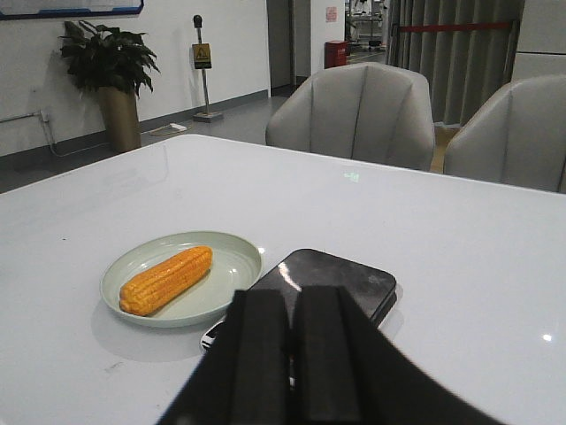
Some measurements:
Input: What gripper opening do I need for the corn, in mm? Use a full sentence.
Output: A grasp on the corn requires a jaw opening of about 43 mm.
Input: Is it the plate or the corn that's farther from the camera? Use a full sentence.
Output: Ranking the plate and the corn by depth, the farther comes out as the plate.
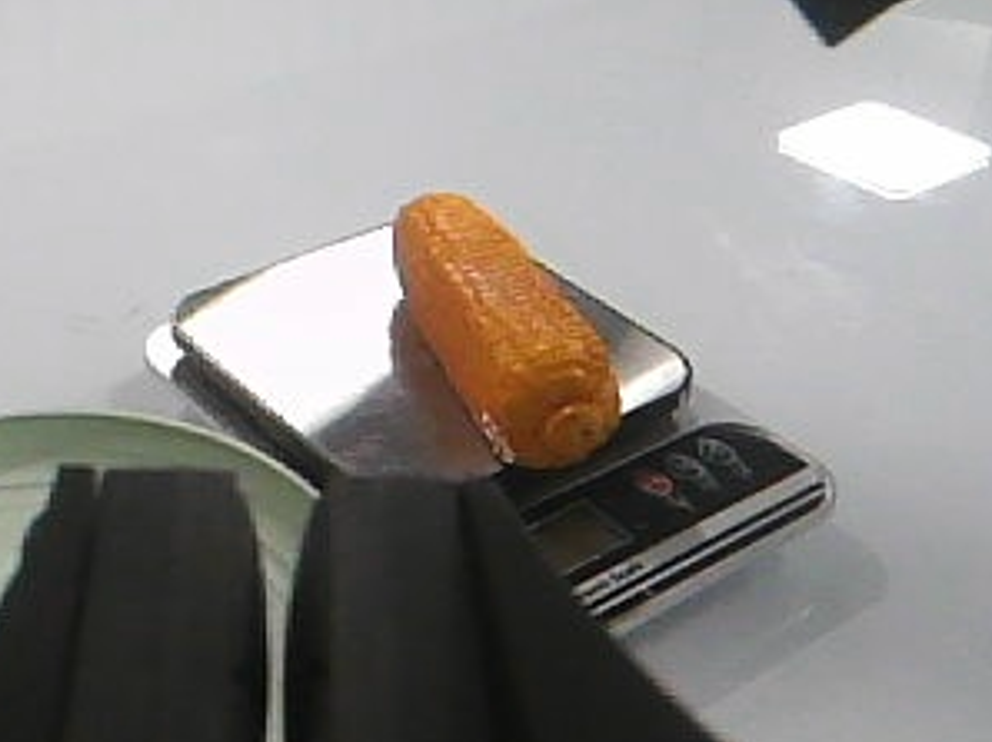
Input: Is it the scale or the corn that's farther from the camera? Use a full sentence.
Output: Ranking the scale and the corn by depth, the farther comes out as the scale.
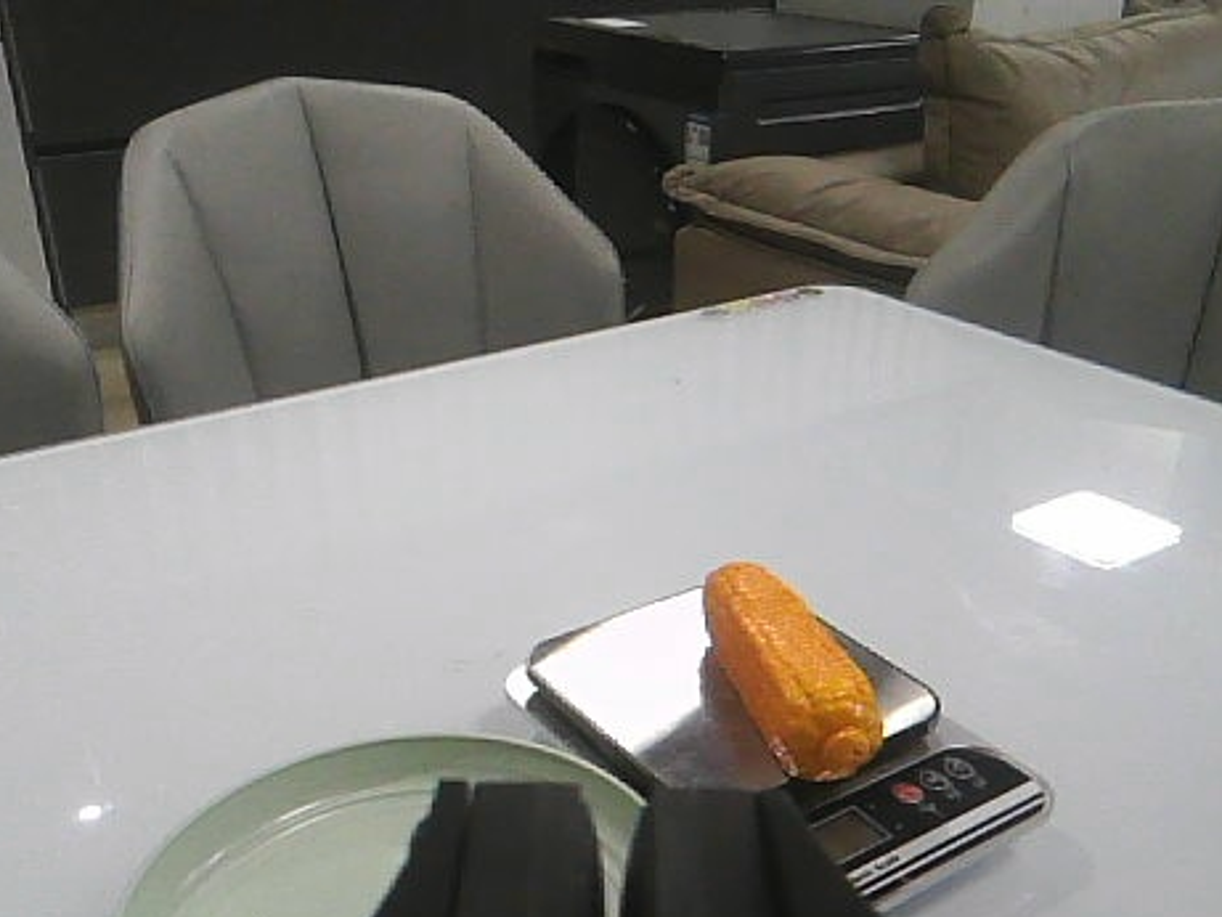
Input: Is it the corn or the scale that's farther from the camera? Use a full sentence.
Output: Ranking the corn and the scale by depth, the farther comes out as the scale.
